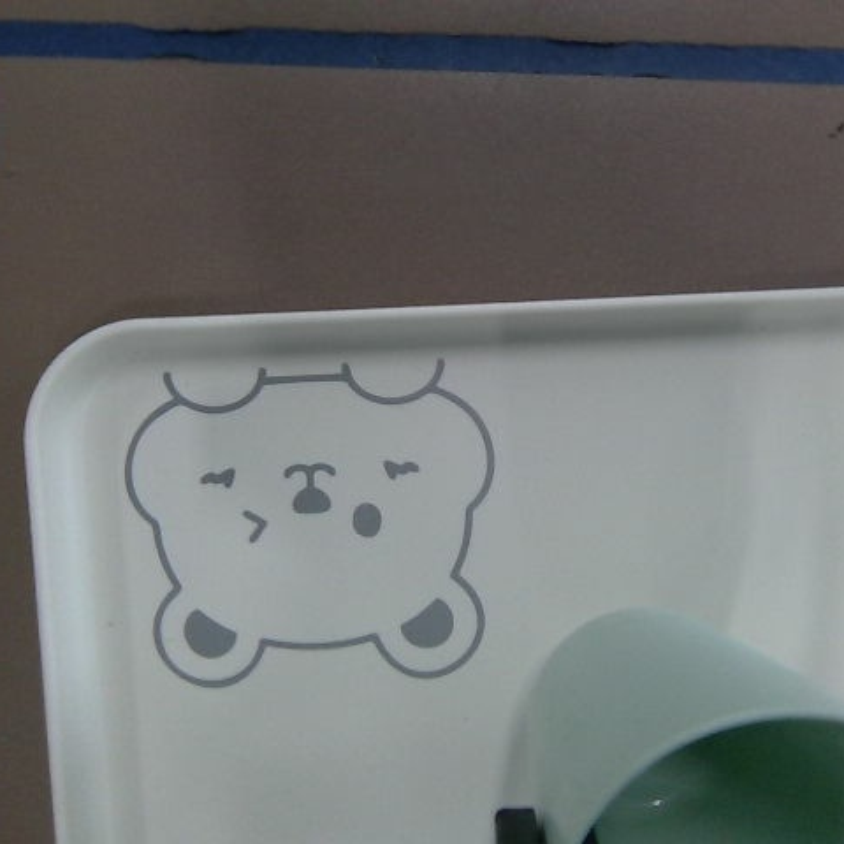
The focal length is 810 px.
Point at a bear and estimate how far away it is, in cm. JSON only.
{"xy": [310, 519], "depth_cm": 22.8}
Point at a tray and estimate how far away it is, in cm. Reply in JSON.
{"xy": [108, 702], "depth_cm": 23.0}
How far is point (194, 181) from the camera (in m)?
0.226
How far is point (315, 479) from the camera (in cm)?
22.8
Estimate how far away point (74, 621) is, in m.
0.227
